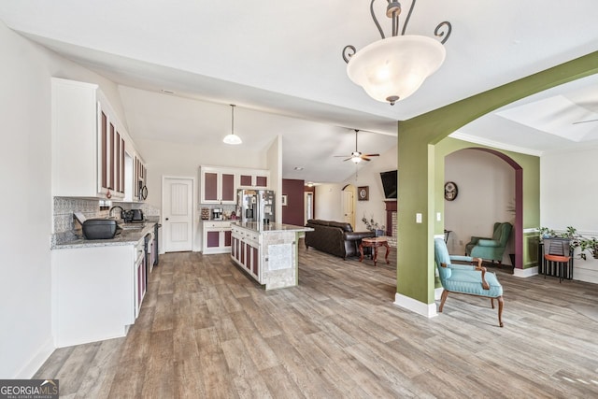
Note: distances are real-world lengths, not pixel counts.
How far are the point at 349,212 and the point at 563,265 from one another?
6322 millimetres

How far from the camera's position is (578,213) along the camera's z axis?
4.73 metres

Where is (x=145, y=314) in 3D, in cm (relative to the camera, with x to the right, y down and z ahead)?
(-182, 136, 299)

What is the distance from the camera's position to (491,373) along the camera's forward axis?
200cm

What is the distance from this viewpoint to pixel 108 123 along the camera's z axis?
2754mm

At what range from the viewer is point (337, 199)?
10.9 m

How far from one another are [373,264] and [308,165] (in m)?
4.22

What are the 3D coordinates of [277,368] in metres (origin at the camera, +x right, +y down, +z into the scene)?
(-0.17, 1.36, 2.04)

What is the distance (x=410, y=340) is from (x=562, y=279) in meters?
4.36

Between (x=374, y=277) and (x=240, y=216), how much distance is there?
401 cm

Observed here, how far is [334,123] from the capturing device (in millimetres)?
3729

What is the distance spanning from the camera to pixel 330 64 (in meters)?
2.26

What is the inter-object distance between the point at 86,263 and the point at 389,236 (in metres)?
7.52

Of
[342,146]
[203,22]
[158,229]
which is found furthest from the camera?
[342,146]

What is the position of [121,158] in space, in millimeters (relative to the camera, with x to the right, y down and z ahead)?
(-2380, -550, 3377)

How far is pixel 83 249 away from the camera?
2.36 metres

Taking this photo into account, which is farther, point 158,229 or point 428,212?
point 158,229

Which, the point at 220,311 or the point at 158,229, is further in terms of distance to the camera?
the point at 158,229

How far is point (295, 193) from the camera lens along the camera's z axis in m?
10.1

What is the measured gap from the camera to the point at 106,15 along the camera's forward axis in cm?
173

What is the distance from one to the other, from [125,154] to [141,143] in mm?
2892

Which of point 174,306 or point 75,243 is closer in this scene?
point 75,243

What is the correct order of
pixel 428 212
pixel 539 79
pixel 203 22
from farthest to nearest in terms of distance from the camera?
pixel 428 212
pixel 539 79
pixel 203 22
